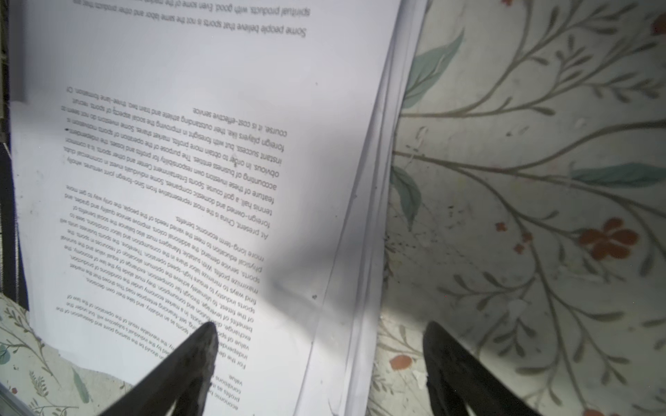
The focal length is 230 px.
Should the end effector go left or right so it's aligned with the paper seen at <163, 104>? Left.
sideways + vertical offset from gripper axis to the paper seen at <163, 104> Left: 3.2 in and up: 3.0 in.
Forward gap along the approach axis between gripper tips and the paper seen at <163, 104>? 2.7 in.
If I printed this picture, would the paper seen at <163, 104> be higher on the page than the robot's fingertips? Yes.
